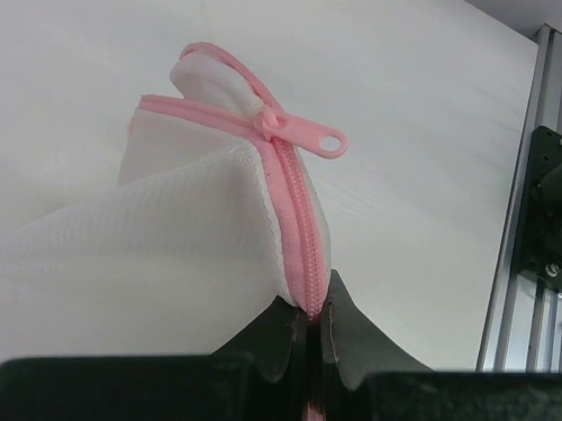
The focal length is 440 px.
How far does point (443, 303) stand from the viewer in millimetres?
360

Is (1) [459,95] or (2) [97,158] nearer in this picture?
(2) [97,158]

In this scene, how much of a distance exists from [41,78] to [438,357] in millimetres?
387

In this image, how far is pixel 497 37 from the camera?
56.0cm

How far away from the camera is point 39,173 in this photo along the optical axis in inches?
12.89

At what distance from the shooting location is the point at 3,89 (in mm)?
351

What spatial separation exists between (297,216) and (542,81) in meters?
0.570

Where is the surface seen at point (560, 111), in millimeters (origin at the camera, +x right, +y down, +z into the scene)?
(346, -123, 522)

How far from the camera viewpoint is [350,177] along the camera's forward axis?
15.54 inches

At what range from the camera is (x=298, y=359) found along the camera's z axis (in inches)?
3.05

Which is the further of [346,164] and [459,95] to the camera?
[459,95]

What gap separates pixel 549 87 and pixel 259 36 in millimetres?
375

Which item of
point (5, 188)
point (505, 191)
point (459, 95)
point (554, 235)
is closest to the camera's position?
point (5, 188)

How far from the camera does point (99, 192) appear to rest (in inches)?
13.06

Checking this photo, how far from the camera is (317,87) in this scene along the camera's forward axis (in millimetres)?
436

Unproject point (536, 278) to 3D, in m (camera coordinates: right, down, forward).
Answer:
(0.239, 0.064, 0.391)

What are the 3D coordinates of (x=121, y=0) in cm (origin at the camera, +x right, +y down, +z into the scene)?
(-14.7, -19.5, 42.2)

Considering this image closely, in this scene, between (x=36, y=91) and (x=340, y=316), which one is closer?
(x=340, y=316)

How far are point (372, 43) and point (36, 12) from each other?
325mm

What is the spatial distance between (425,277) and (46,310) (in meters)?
0.282

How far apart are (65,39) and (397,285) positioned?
0.348m

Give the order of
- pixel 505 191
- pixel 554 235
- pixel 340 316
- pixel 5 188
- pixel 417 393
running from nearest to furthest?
pixel 417 393 → pixel 340 316 → pixel 5 188 → pixel 554 235 → pixel 505 191

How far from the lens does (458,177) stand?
0.429m
